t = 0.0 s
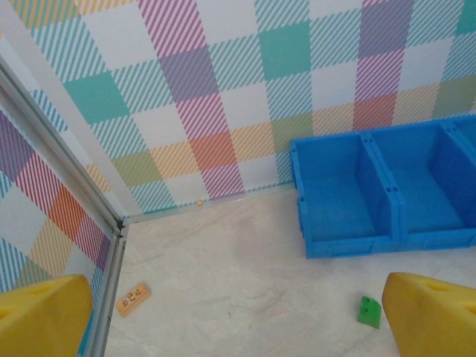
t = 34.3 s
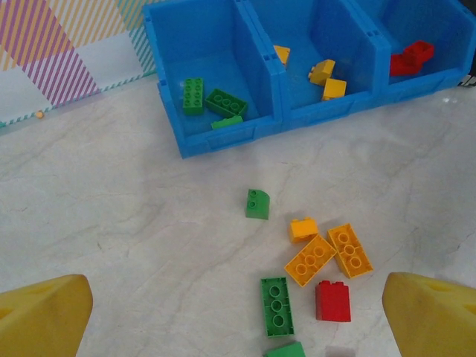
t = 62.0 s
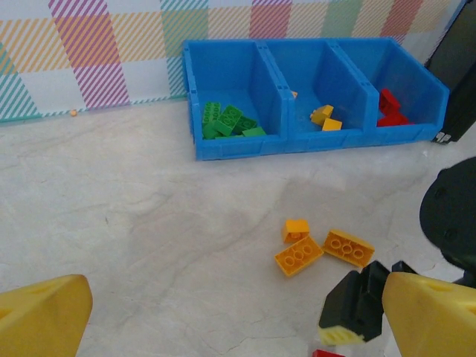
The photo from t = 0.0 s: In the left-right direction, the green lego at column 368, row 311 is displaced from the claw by 20 centimeters right.
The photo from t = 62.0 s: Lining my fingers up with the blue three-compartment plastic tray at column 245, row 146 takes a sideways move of 2 centimeters right.
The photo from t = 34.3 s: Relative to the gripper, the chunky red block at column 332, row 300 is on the right.
